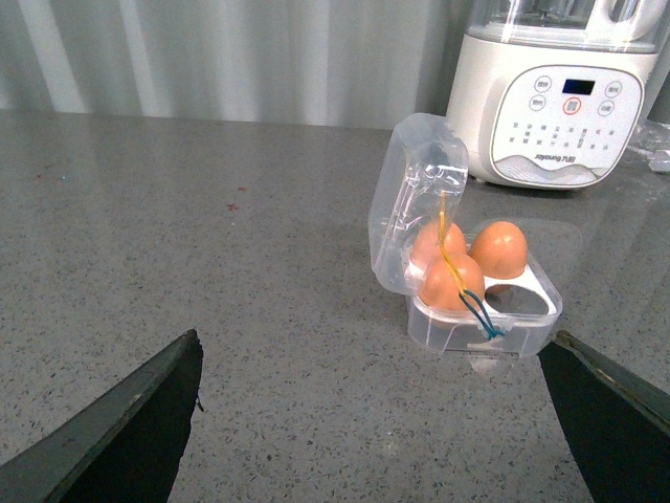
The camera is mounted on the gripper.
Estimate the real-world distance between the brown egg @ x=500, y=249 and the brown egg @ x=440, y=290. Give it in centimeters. 6.9
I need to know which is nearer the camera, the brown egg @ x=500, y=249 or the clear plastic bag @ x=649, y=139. brown egg
